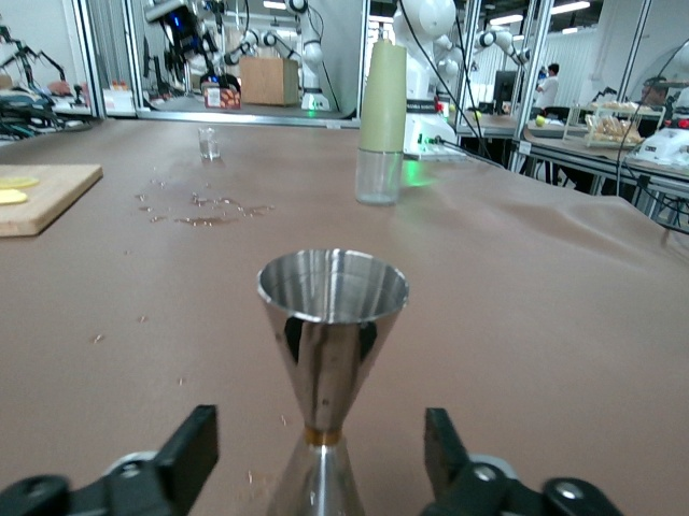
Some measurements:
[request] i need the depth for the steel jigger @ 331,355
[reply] 0.113 metres
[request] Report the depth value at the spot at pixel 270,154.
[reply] 1.066 metres
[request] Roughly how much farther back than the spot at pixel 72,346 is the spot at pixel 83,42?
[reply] 1.223 metres
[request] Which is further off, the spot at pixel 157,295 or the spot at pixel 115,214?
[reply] the spot at pixel 115,214
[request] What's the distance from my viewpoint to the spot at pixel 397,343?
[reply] 0.307 metres
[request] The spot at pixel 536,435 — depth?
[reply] 0.228 metres
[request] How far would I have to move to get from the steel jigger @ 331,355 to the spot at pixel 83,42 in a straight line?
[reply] 1.876 metres
